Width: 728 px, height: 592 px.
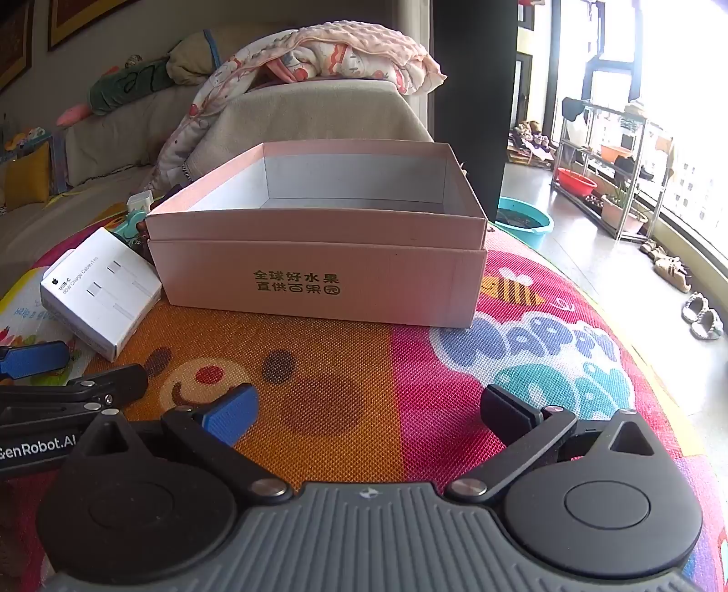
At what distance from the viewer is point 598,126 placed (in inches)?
72.47

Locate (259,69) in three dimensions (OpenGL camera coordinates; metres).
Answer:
(-0.162, 0.355, -0.399)

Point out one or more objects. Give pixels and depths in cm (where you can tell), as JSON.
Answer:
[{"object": "plant shelf", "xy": [605, 173], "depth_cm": 183.8}, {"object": "teal basin", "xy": [523, 223]}, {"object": "open pink cardboard box", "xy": [319, 278], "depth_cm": 17.9}, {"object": "white USB-C cable box", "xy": [103, 292]}]

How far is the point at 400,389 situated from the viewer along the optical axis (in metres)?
0.159

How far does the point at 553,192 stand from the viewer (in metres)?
2.143

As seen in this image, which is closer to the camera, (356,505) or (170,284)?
(356,505)

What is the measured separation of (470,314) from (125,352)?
0.211m

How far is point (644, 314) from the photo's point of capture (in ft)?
3.504

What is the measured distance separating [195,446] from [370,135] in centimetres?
43.9

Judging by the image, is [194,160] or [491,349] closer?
[491,349]

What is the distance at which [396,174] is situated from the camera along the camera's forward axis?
32.3 centimetres

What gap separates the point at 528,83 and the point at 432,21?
3053 millimetres

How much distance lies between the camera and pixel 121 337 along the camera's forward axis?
0.518ft

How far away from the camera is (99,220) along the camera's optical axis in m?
0.379

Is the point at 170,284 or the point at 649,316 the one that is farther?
the point at 649,316

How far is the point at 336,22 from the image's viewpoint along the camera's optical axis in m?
0.390

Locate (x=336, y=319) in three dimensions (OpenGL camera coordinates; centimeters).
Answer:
(-1.8, -0.7, -19.5)

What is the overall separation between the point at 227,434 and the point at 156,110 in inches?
49.95
